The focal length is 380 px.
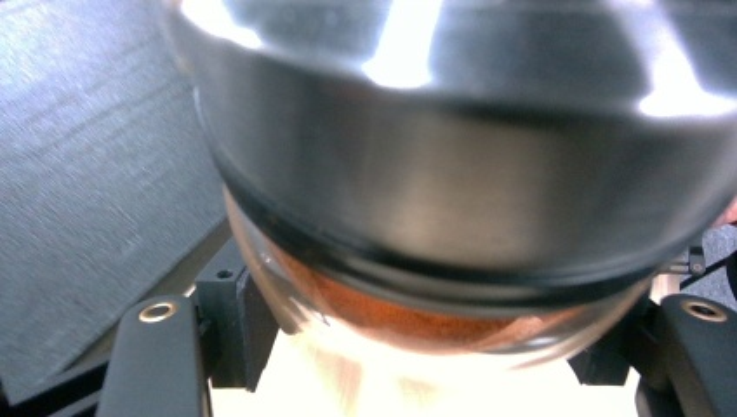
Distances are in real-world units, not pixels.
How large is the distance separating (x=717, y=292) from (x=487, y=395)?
0.827ft

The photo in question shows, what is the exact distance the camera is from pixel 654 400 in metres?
0.065

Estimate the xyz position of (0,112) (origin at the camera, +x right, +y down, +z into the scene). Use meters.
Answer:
(-0.418, -0.110, 0.427)

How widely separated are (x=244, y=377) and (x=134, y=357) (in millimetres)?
24

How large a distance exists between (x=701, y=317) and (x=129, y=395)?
91 mm

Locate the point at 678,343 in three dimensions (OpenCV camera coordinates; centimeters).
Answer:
(4.9, 2.1, 5.9)

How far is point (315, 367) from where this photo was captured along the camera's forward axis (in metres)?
0.283

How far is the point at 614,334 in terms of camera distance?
0.246 feet

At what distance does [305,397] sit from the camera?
0.270m

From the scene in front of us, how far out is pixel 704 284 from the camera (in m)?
0.353

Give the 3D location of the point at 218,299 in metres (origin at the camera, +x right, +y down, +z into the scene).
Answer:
(-0.029, 0.017, 0.072)

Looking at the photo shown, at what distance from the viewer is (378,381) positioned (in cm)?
28.2

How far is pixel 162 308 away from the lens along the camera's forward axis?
0.068 m

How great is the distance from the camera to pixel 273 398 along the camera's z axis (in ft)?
0.877

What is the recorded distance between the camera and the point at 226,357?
0.245 feet
